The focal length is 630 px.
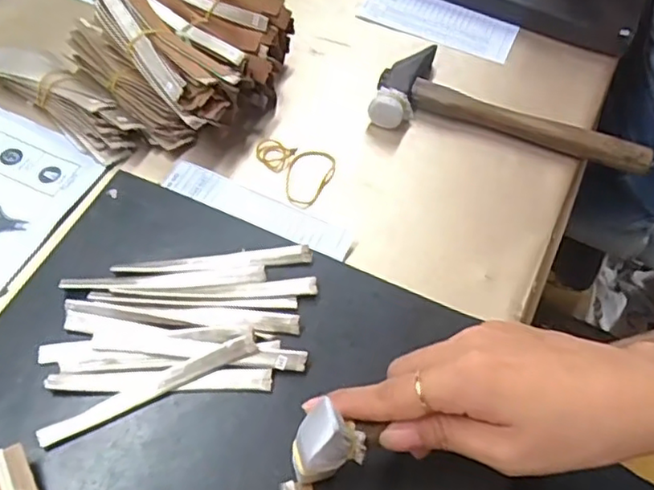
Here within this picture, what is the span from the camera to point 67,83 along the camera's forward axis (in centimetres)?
47.1

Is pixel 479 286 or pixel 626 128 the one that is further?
pixel 626 128

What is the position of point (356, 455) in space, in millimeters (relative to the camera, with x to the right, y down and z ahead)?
(14, 100, 301)

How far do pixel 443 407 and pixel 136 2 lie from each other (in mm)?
369

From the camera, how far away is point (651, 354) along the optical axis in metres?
0.292

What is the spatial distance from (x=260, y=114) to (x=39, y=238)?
18.9 cm

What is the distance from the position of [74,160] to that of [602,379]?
38.0cm

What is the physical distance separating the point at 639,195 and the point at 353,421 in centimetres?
50.0

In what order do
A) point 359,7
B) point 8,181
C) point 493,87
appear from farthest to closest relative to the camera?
point 359,7
point 493,87
point 8,181

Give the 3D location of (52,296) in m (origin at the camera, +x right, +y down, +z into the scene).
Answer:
(-0.164, 0.031, 0.378)

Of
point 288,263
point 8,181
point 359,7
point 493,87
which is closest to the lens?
point 288,263

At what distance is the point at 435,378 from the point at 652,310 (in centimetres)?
91.3

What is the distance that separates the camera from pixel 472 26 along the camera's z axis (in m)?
0.581

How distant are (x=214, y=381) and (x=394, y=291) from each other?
12.3 centimetres

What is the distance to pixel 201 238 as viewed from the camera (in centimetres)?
41.0

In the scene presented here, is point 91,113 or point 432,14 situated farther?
point 432,14

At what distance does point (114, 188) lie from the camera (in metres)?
0.427

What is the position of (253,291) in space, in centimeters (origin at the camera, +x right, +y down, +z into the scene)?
(-4.5, 2.8, 38.6)

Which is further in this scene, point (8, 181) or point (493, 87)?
point (493, 87)

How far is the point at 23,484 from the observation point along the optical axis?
1.019ft

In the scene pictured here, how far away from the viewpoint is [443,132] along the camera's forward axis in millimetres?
509

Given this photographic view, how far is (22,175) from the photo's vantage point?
0.456 m

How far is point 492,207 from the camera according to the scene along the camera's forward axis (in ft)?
1.554
